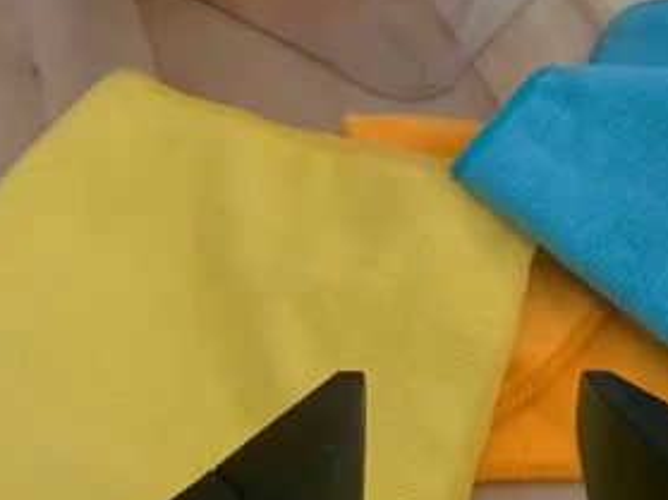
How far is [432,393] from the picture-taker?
0.799ft

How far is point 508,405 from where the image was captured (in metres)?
0.25

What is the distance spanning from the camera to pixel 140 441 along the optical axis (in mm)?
240

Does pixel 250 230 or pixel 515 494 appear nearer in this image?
pixel 515 494

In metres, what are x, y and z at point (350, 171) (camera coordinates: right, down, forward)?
(0.007, -0.029, 0.291)

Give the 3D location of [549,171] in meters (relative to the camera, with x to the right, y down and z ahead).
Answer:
(0.077, -0.028, 0.275)

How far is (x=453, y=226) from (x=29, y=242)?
14.5 centimetres

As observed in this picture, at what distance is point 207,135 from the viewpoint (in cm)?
30.4

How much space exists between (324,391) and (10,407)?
0.583 ft

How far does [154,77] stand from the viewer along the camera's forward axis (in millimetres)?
341

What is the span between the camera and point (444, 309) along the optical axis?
0.26m

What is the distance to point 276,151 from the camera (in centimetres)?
30.1

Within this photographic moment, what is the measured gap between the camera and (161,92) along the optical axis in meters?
0.32

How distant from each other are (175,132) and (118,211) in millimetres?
39

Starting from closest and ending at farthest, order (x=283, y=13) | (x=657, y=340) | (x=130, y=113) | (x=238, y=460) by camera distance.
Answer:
(x=238, y=460) → (x=657, y=340) → (x=130, y=113) → (x=283, y=13)

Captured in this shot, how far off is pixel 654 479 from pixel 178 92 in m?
0.27

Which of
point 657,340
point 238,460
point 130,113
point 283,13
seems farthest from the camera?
point 283,13

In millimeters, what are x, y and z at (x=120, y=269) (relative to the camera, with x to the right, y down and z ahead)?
(-71, 7, 275)

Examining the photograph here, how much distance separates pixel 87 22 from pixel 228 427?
0.21 m

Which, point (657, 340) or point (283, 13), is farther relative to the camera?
point (283, 13)

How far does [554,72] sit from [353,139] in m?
0.08

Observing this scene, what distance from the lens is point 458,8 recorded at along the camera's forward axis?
1.273ft

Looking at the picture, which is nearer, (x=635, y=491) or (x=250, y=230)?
(x=635, y=491)
